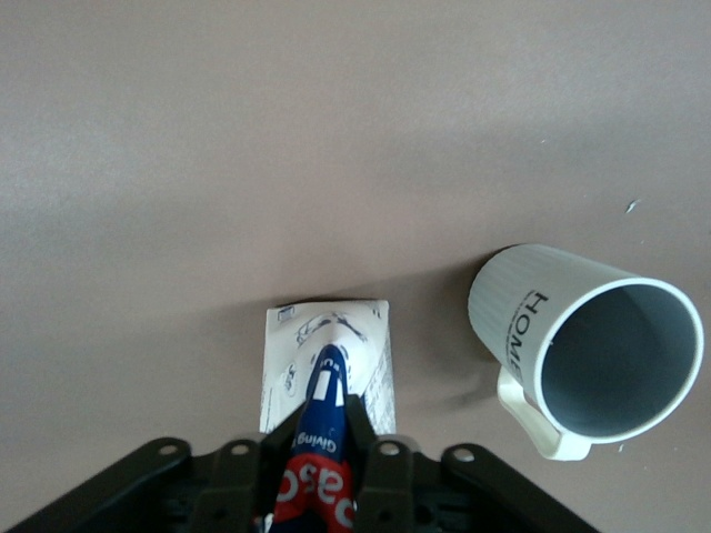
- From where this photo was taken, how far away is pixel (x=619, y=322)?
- 24.5 centimetres, roughly.
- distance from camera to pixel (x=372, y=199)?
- The camera is 25.9 centimetres from pixel (x=372, y=199).
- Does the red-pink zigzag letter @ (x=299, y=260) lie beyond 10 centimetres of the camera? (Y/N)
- I don't see any red-pink zigzag letter in this image.
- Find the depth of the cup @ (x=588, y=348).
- 26.4 centimetres from the camera.
